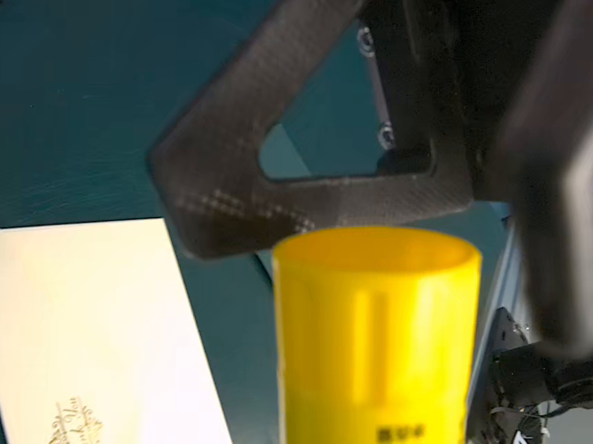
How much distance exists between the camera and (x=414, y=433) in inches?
2.30

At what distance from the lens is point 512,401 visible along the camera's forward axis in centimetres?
45.4

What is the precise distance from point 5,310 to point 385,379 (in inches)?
10.12

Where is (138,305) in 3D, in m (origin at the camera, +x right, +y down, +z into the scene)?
(-0.093, 0.049, 0.299)

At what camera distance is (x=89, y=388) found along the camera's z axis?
266 mm

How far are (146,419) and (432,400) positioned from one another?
0.832 ft

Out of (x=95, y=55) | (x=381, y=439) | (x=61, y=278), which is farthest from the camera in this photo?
(x=95, y=55)

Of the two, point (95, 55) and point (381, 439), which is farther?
point (95, 55)

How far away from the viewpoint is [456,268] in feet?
0.194

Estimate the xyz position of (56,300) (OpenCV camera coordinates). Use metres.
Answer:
(-0.127, 0.041, 0.275)

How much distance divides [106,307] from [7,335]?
0.157 ft

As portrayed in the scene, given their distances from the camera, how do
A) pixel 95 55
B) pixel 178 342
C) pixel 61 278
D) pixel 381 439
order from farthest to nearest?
pixel 95 55 → pixel 178 342 → pixel 61 278 → pixel 381 439

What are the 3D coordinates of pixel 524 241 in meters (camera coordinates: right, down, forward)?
(0.030, 0.003, 0.057)

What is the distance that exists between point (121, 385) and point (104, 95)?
182 millimetres

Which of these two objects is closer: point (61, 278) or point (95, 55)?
point (61, 278)

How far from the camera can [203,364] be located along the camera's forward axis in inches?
12.11

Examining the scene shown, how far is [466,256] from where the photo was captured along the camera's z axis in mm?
63

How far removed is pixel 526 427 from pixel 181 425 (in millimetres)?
394

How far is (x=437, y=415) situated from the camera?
0.195 feet

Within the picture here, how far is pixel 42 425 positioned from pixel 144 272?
94 millimetres

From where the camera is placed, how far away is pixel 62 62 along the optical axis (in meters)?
0.332

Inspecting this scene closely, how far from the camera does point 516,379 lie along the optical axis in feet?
1.493
